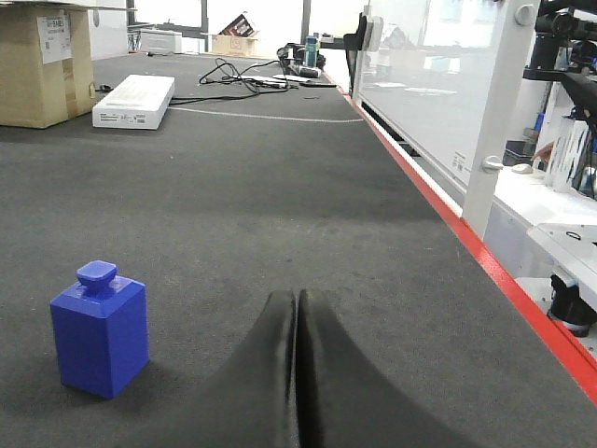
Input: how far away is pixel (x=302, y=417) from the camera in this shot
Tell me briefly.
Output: Close to 9.1 centimeters.
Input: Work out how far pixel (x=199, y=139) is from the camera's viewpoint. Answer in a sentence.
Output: Its depth is about 101.3 centimeters.
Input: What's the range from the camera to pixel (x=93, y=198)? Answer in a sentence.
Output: Its depth is about 65.5 centimeters.
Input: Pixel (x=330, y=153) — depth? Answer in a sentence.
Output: Its depth is about 98.9 centimeters.
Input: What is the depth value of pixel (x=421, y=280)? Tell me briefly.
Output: Close to 51.0 centimeters.
